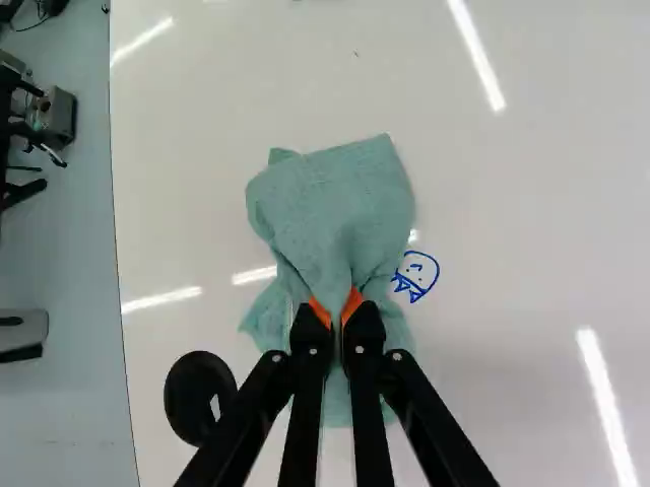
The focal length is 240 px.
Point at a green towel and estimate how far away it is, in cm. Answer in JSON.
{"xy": [332, 210], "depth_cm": 21.1}
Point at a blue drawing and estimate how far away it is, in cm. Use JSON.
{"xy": [418, 273], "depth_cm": 20.5}
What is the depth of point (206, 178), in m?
0.277
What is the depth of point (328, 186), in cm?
22.5
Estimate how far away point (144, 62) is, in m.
0.333
